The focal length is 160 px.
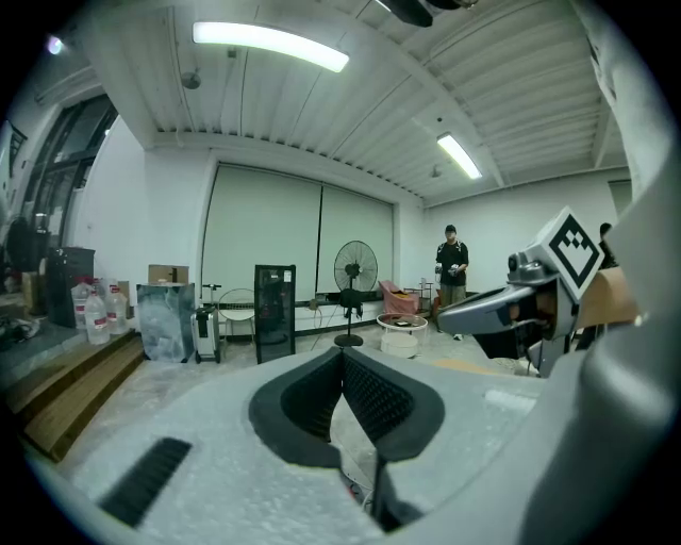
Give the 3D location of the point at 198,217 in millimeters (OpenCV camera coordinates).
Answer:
(-1931, -691, 1719)

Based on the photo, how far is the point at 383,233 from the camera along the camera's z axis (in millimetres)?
3550

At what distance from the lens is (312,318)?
2.47 metres

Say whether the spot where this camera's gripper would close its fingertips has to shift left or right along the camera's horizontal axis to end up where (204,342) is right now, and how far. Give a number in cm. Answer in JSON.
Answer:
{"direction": "left", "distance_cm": 141.4}

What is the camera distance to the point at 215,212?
199.8 cm

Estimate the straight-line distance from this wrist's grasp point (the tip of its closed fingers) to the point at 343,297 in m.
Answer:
2.78

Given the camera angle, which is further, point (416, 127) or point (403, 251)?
point (403, 251)

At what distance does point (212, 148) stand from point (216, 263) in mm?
1780

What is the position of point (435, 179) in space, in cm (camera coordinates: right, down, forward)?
(199.0, -185.6, 281.1)

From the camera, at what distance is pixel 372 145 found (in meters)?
2.17

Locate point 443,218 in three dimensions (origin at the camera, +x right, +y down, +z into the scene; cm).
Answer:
(258.5, -124.5, 354.2)

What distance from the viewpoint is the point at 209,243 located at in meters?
1.97

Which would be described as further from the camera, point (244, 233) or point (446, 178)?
point (446, 178)

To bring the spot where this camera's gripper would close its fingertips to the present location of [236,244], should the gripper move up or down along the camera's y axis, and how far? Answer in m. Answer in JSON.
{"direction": "up", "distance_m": 0.417}

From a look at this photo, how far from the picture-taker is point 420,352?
6.028ft

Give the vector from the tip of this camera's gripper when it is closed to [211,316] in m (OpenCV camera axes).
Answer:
(-1.326, 0.443, 1.240)

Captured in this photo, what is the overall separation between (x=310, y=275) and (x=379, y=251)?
5.380 feet

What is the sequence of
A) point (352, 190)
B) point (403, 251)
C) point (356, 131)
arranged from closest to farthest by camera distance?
point (356, 131) → point (352, 190) → point (403, 251)

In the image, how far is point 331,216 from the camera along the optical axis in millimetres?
2932

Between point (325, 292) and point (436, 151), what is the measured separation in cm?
307.5

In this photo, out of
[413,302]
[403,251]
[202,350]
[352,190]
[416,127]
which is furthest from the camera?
[403,251]

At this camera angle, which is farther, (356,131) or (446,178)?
(446,178)

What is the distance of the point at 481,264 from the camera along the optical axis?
108.50 inches

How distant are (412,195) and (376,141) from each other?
6.701ft

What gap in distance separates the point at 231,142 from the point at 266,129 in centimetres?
58.5

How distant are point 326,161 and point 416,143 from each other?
5.071 feet

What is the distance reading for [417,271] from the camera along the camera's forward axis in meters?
3.81
